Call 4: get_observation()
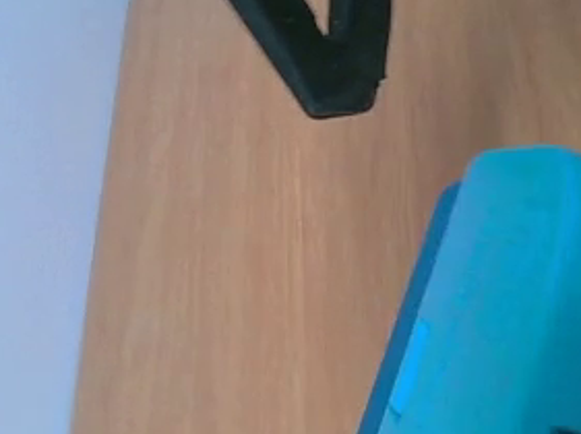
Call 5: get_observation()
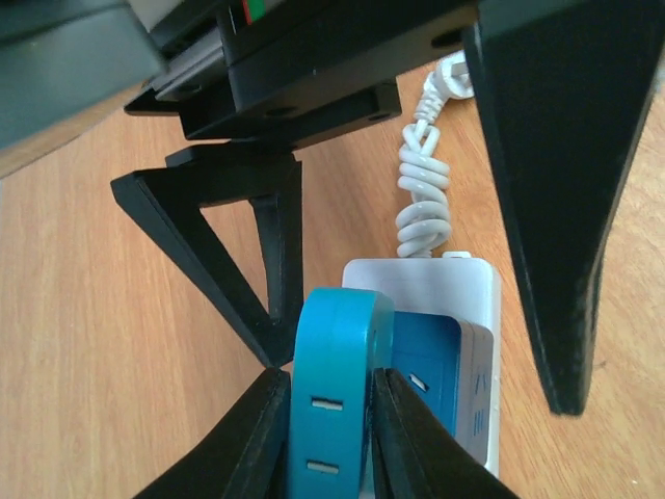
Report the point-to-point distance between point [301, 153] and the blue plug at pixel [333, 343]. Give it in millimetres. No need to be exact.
234
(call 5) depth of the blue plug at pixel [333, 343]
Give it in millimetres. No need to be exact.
88
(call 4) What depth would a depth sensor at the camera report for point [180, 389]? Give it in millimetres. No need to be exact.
446
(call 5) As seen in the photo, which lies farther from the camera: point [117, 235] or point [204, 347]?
point [117, 235]
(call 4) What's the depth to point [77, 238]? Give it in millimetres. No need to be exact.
674
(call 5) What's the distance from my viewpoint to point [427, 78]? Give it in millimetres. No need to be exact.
247
